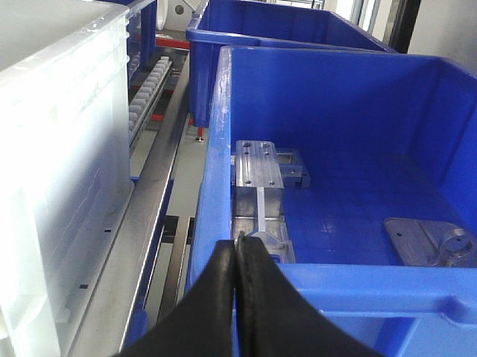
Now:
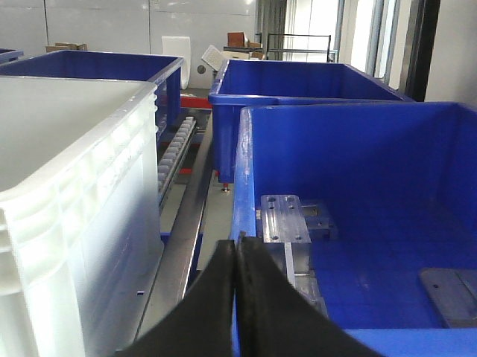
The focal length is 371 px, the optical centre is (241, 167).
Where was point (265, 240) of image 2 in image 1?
[238, 184]
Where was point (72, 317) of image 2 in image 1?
[31, 245]
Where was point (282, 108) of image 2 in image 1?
[264, 50]
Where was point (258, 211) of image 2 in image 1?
[232, 157]
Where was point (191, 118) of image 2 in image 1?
[167, 58]
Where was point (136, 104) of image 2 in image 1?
[104, 24]
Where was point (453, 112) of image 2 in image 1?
[435, 66]
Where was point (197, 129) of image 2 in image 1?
[172, 71]
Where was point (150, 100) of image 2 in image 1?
[120, 24]
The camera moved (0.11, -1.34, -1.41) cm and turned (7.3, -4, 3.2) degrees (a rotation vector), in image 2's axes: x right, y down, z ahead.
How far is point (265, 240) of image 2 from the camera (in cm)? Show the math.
In image 1: (238, 184)
Lens distortion: small
Without the rotation = (238, 184) rotated by (-7.3, 4, -3.2) degrees = (266, 231)
Disparity in y = 231 − 240 = -9 px, too small to triangulate
Depth by eye ≈ 46.3 cm
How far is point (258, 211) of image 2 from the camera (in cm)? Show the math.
In image 1: (232, 157)
Lens distortion: small
Without the rotation = (232, 157) rotated by (-7.3, 4, -3.2) degrees = (259, 204)
Disparity in y = 204 − 211 = -7 px, too small to triangulate
Depth by eye ≈ 55.8 cm
